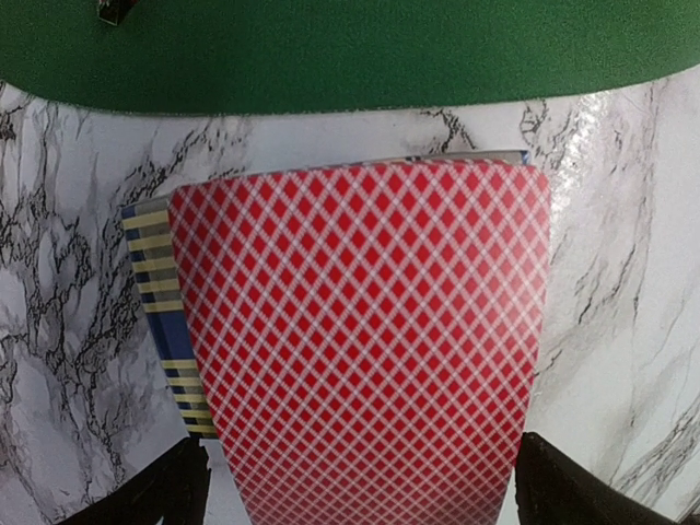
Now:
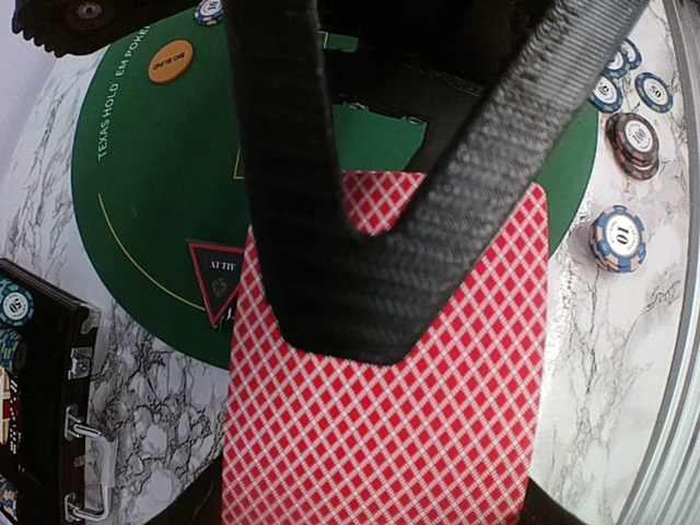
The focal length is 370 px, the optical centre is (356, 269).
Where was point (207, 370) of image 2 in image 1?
[84, 124]
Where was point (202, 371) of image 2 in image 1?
[76, 129]
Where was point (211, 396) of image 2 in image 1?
[91, 185]
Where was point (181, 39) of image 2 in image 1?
out of view
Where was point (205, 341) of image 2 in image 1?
[86, 58]
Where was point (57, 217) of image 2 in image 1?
out of view
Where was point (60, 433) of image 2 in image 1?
out of view
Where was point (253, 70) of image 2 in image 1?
moved
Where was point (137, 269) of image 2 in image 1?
out of view
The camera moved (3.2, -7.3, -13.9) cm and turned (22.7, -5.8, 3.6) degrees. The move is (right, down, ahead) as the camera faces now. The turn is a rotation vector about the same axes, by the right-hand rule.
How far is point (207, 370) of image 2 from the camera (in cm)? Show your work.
Same point in image 1: (84, 124)
Lens distortion: too large to triangulate
Depth ≈ 24.1 cm
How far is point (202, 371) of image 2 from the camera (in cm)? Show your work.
Same point in image 1: (76, 129)
Lens distortion: too large to triangulate
Depth ≈ 24.1 cm
